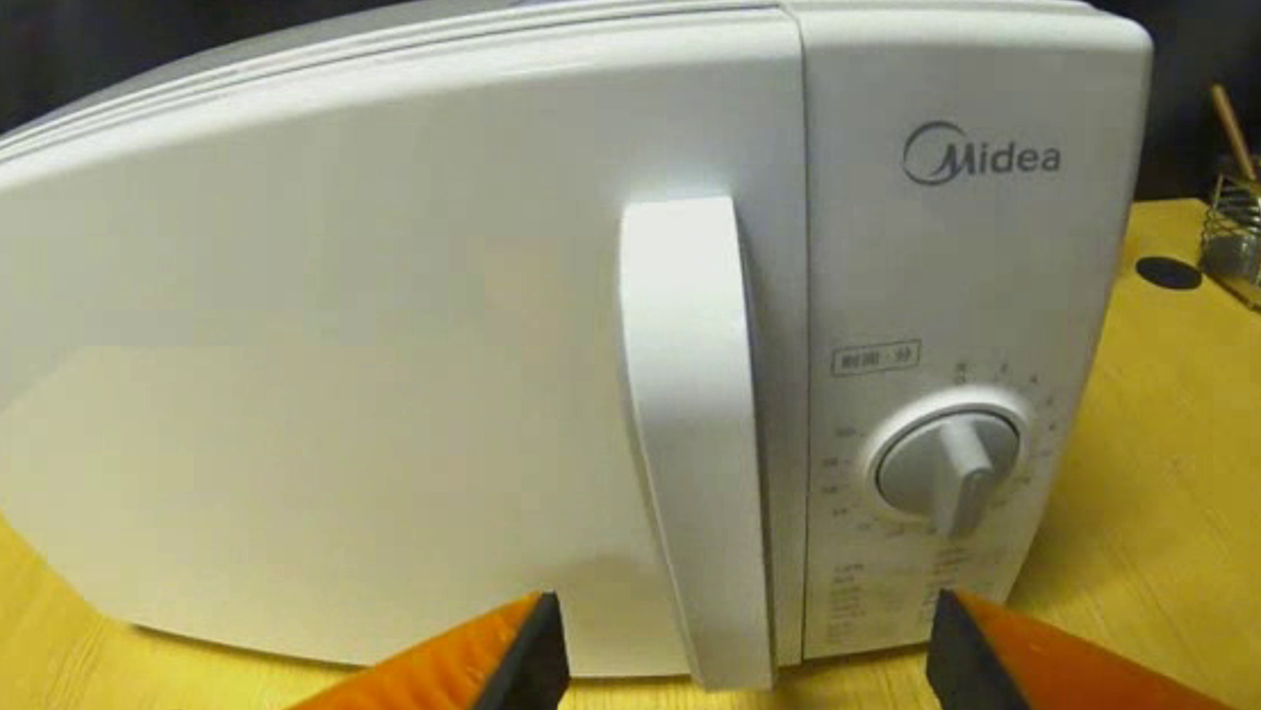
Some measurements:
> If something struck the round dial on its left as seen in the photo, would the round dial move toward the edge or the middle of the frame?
the edge
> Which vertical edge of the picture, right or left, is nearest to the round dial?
right
